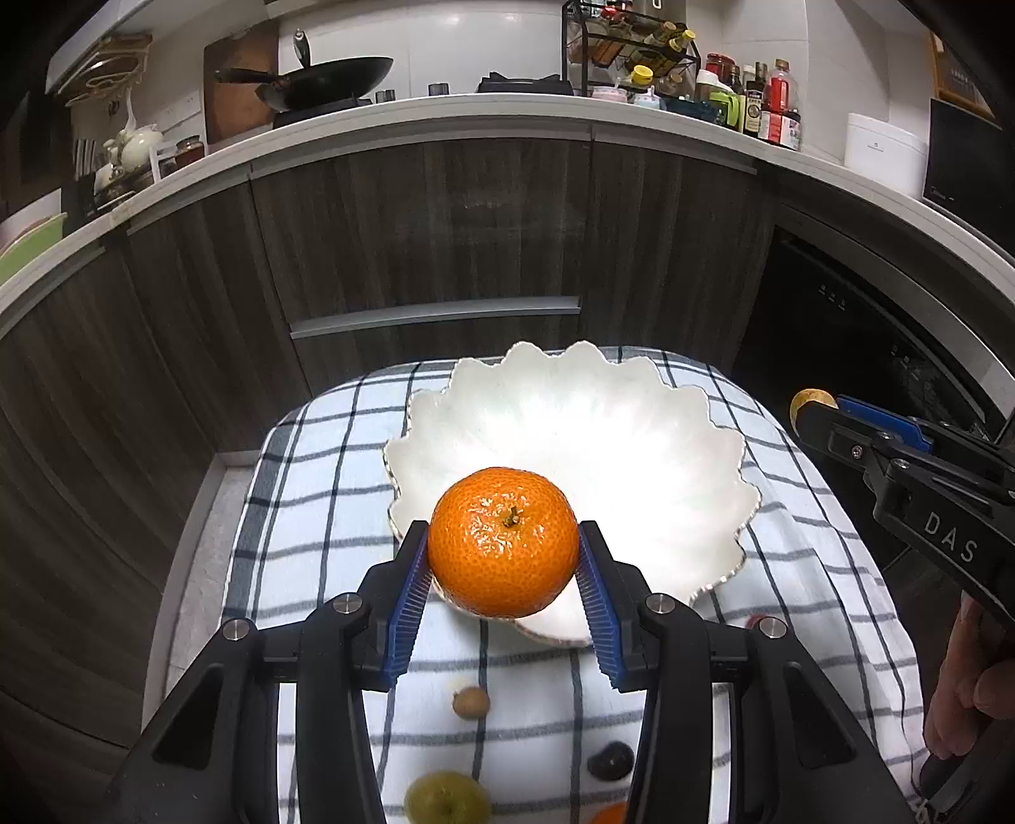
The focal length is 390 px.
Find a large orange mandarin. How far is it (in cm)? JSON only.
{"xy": [502, 544], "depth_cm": 9.5}
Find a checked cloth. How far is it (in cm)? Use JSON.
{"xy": [311, 530], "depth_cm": 29.7}
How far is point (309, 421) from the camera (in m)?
0.393
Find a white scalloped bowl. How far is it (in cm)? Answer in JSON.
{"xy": [635, 453], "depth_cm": 35.3}
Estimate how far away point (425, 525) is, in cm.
11.4
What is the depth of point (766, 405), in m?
0.714
